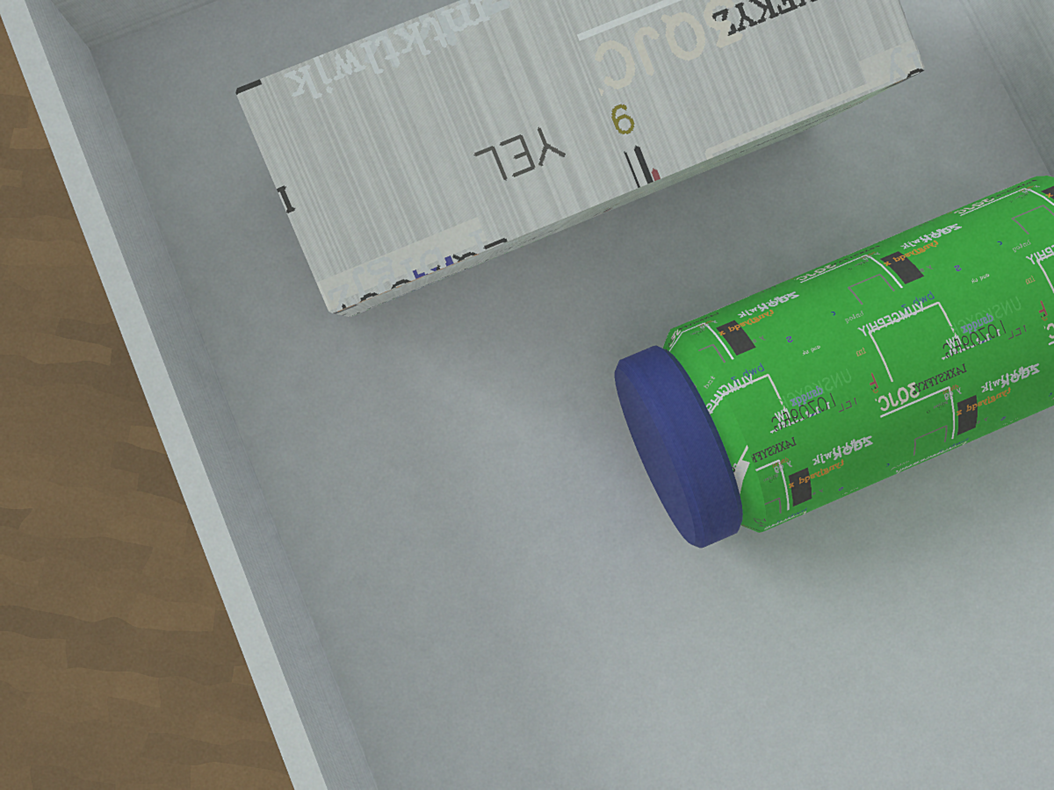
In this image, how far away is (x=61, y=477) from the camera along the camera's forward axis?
1.280ft

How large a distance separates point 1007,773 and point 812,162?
0.680 feet

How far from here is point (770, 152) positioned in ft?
1.333

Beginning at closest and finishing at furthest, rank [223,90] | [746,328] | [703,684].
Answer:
[746,328] < [703,684] < [223,90]

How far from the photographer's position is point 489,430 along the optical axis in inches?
15.37

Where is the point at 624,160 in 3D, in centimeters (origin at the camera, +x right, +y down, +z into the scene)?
(2.5, -6.2, 31.3)

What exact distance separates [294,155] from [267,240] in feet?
0.328

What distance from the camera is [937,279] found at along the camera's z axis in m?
0.334

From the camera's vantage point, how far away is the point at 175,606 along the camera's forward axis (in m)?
0.384

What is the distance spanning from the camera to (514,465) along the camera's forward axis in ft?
1.274

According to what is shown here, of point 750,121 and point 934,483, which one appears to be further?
point 934,483

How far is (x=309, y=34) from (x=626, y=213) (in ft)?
0.415

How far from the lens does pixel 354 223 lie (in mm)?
307

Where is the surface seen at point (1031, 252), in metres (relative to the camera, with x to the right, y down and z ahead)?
(0.141, -0.040, 0.334)

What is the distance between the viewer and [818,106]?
1.041ft

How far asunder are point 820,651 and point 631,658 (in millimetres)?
60

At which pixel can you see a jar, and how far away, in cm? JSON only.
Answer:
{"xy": [850, 369], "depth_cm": 32.7}

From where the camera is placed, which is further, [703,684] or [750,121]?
[703,684]
